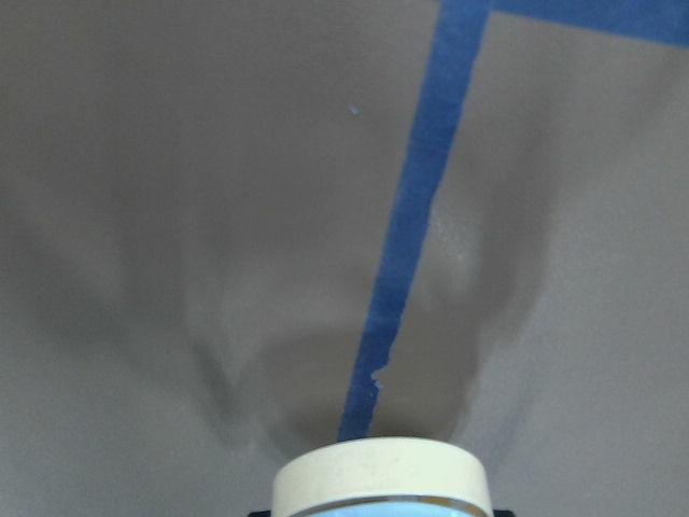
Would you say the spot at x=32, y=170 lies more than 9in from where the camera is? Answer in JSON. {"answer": false}
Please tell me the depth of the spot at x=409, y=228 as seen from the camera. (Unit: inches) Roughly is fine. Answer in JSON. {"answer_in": 5}
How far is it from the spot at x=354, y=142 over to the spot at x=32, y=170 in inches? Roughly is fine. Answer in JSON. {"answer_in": 3}
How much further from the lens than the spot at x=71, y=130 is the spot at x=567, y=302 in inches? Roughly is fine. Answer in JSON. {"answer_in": 1}
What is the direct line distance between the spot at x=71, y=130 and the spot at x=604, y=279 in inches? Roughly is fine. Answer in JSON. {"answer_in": 5}
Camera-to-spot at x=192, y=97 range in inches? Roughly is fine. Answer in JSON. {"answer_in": 4}
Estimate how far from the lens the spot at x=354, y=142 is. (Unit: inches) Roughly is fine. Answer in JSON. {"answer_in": 4}
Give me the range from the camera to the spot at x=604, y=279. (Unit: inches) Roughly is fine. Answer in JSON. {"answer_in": 5}
